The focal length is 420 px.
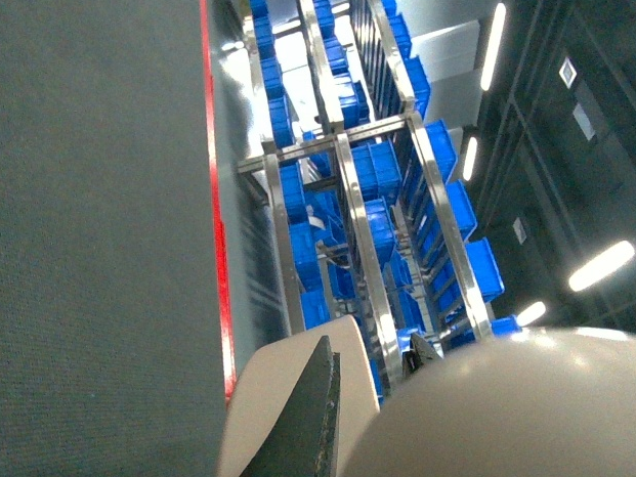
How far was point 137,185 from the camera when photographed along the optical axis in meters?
0.381

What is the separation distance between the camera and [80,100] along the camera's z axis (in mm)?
331

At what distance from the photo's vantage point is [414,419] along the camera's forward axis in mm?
70

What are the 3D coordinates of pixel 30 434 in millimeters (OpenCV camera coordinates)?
(-155, 106, 222)

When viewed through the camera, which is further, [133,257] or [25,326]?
[133,257]

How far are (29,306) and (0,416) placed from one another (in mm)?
58

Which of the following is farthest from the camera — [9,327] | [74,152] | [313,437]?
[74,152]

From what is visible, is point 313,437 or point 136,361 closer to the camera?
point 313,437

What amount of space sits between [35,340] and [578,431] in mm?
271

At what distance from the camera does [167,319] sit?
36.5 cm

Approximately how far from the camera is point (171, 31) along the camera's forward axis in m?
0.579

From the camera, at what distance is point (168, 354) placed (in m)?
0.349

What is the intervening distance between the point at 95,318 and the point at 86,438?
0.075m

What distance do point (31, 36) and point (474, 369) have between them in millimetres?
363

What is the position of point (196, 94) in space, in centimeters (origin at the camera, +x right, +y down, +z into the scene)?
(-17.5, -20.7, 59.7)

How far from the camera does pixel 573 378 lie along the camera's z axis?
0.063 meters

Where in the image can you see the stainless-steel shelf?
(352, 211)

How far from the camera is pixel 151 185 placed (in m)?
0.405
